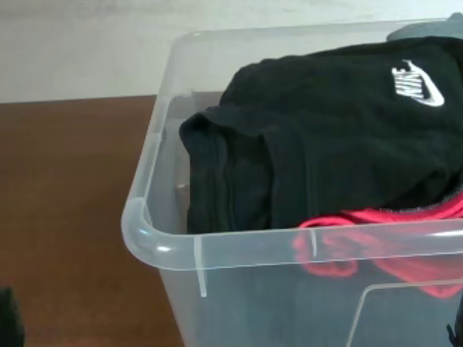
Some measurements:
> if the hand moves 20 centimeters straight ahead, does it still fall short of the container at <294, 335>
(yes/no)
No.
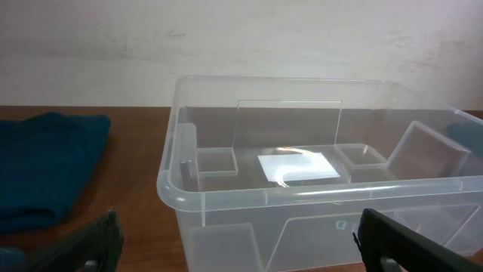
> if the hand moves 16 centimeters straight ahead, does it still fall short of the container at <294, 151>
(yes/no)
Yes.
